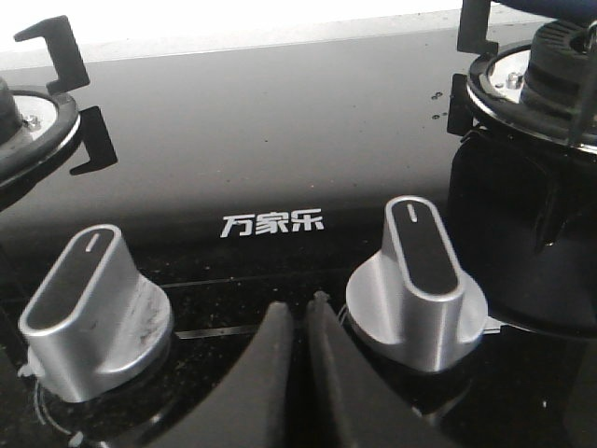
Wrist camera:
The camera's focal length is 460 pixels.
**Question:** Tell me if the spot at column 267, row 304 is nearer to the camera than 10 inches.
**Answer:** Yes

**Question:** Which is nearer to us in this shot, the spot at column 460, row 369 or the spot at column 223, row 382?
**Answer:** The spot at column 223, row 382

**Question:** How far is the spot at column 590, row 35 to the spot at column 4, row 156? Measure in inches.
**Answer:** 11.8 inches

